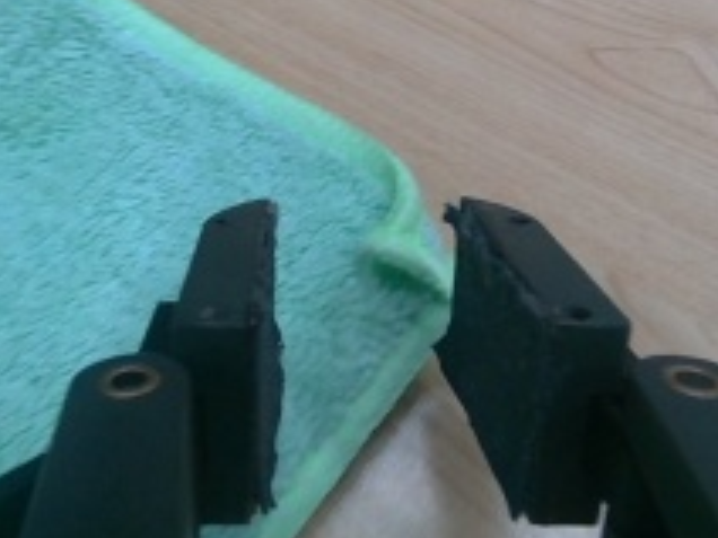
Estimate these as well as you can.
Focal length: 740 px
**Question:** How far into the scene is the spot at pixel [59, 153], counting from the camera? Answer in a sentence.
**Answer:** From the lens, the spot at pixel [59, 153] is about 14.2 centimetres away.

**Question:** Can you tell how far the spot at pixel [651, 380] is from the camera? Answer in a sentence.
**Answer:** In this image, the depth of the spot at pixel [651, 380] is roughly 7.2 centimetres.

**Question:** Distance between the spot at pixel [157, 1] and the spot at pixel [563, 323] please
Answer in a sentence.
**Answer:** The actual distance between the spot at pixel [157, 1] and the spot at pixel [563, 323] is close to 14.3 centimetres.

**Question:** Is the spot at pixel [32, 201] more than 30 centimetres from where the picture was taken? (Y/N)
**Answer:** N

